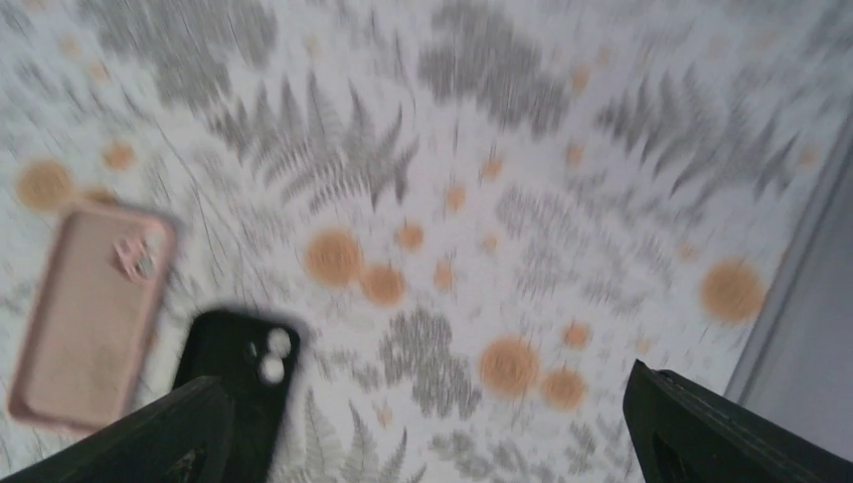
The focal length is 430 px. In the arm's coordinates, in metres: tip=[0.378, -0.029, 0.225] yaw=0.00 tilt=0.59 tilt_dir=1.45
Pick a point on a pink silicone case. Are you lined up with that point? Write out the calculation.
Pink silicone case: pixel (93, 312)
Spot straight below the gripper: (417, 337)
Error right in the picture ≈ -0.228 m
Error up in the picture ≈ 0.019 m
Picture right, in the arm's axes = (cos(yaw), sin(yaw)) = (cos(0.00), sin(0.00)) = (1.000, 0.000)
Picture up, in the arm's axes = (-sin(yaw), cos(yaw)) = (0.000, 1.000)
Move = error right * picture right + error up * picture up = -0.228 * (1.000, 0.000) + 0.019 * (0.000, 1.000) = (-0.228, 0.019) m
New position = tip + move = (0.378, -0.029) + (-0.228, 0.019) = (0.150, -0.010) m
Distance to move = sqrt((-0.228)^2 + 0.019^2) = 0.229 m
Lined up (within 0.02 m)? 0.229 >= 0.02, so no
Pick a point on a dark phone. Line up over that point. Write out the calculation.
Dark phone: pixel (229, 347)
Spot straight below the gripper: (417, 337)
Error right in the picture ≈ -0.131 m
Error up in the picture ≈ -0.006 m
Picture right, in the arm's axes = (cos(yaw), sin(yaw)) = (cos(0.00), sin(0.00)) = (1.000, 0.000)
Picture up, in the arm's axes = (-sin(yaw), cos(yaw)) = (0.000, 1.000)
Move = error right * picture right + error up * picture up = -0.131 * (1.000, 0.000) + (-0.006) * (0.000, 1.000) = (-0.131, -0.006) m
New position = tip + move = (0.378, -0.029) + (-0.131, -0.006) = (0.247, -0.035) m
Distance to move = sqrt((-0.131)^2 + (-0.006)^2) = 0.131 m
Lined up before the move (within 0.02 m)? 0.131 >= 0.02, so no
